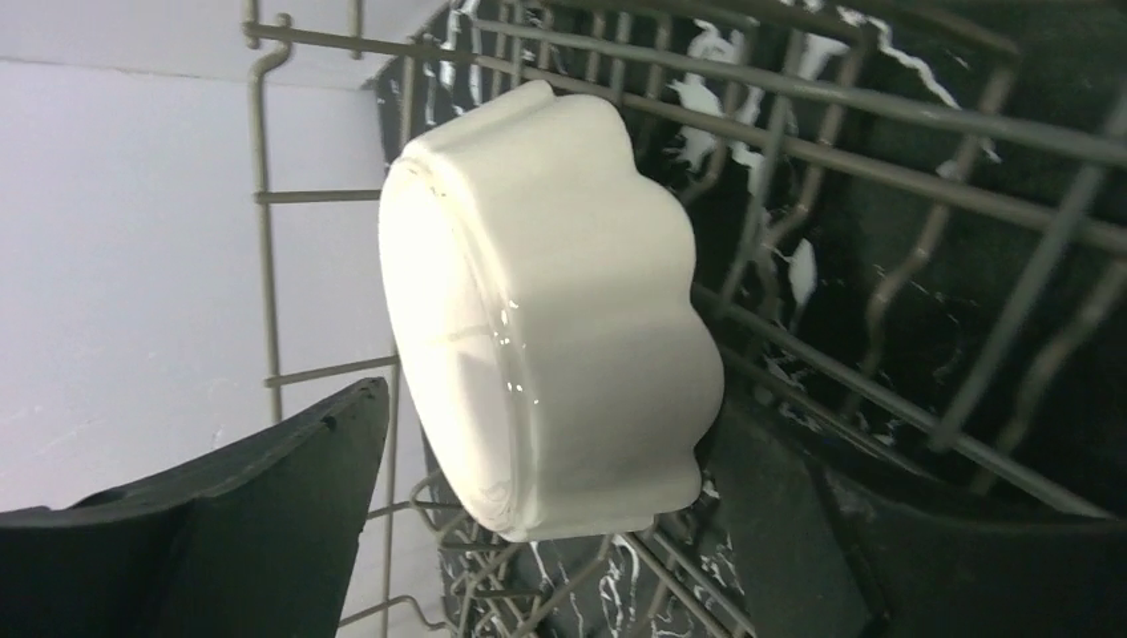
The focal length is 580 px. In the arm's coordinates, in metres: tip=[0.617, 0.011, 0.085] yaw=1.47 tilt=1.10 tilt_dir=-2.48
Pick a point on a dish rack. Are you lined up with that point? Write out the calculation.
Dish rack: at (740, 313)
Going straight down, the gripper lands at: (677, 364)
Offset right in the image ≈ 0.023 m
Offset up in the image ≈ 0.019 m
Image right, in the arm's axes = (cos(yaw), sin(yaw)) = (cos(1.47), sin(1.47)) = (0.101, 0.995)
Image up, in the arm's axes = (-sin(yaw), cos(yaw)) = (-0.995, 0.101)
Move = offset right · image right + offset up · image up = 0.023 · (0.101, 0.995) + 0.019 · (-0.995, 0.101) = (-0.017, 0.025) m
Target = tip + move = (0.617, 0.011) + (-0.017, 0.025) = (0.600, 0.036) m
Distance to move = √((-0.017)² + 0.025²) = 0.030 m
Lined up (within 0.02 m)? 0.030 ≥ 0.02, so no
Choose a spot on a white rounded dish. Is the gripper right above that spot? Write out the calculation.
White rounded dish: at (561, 358)
Going straight down, the gripper lands at: (677, 364)
Offset right in the image ≈ 0.035 m (measured in the arm's xy plane; from this camera angle, the point appears left of the landing spot)
Offset up in the image ≈ 0.020 m
Image right, in the arm's axes = (cos(yaw), sin(yaw)) = (cos(1.47), sin(1.47)) = (0.101, 0.995)
Image up, in the arm's axes = (-sin(yaw), cos(yaw)) = (-0.995, 0.101)
Move = offset right · image right + offset up · image up = 0.035 · (0.101, 0.995) + 0.020 · (-0.995, 0.101) = (-0.016, 0.037) m
Target = tip + move = (0.617, 0.011) + (-0.016, 0.037) = (0.601, 0.048) m
Distance to move = √((-0.016)² + 0.037²) = 0.040 m
Lined up (within 0.02 m)? 0.040 ≥ 0.02, so no
